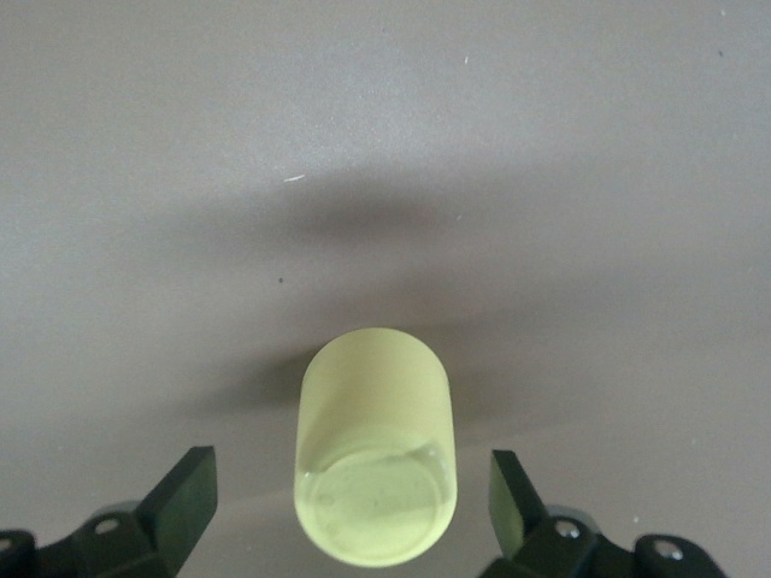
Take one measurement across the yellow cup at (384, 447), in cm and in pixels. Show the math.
Real span: about 5.9 cm
Endpoints: (295, 447), (454, 447)
Apparent span = 454 - 295 = 159 px
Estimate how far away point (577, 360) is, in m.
0.239
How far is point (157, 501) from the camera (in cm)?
11.7
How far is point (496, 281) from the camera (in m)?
0.228
